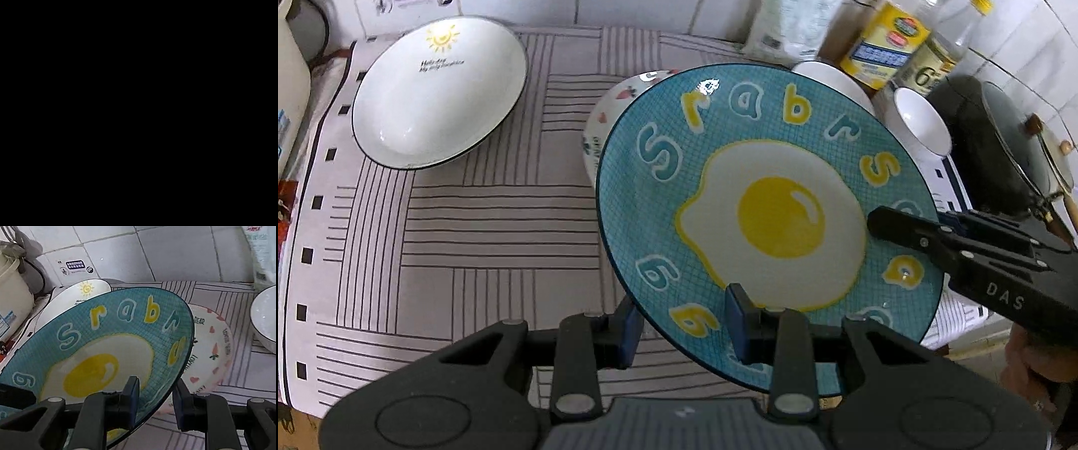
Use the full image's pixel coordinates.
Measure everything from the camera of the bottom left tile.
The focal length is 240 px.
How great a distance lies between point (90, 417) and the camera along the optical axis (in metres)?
0.078

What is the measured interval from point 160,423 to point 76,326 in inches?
6.46

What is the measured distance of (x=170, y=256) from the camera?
0.473m

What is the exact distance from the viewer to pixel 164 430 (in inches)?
11.60

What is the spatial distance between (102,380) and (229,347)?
19.1 cm

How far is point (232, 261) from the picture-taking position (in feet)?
1.375

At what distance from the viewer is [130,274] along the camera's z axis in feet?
1.811

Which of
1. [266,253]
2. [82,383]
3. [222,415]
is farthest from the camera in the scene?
[266,253]

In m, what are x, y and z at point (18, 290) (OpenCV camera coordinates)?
(-0.331, -0.127, 0.612)

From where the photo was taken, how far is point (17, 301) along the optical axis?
0.614 meters

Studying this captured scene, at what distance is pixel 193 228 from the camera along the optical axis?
405 millimetres

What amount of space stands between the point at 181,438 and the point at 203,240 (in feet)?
1.106

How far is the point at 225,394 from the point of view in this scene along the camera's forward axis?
0.973 feet

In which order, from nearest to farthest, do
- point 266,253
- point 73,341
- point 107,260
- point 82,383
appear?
point 82,383 < point 73,341 < point 266,253 < point 107,260

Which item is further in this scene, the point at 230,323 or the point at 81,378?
the point at 230,323

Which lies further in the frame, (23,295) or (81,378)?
(23,295)

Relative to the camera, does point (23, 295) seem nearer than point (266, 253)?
No

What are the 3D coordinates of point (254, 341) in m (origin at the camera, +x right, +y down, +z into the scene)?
(0.171, 0.006, 0.334)

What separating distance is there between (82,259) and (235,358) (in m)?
0.434

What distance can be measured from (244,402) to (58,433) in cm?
25.8

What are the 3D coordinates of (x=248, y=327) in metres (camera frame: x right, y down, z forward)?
(0.171, -0.016, 0.355)

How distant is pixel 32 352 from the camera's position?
8.87 inches

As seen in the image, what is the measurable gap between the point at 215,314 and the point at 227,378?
0.098 meters
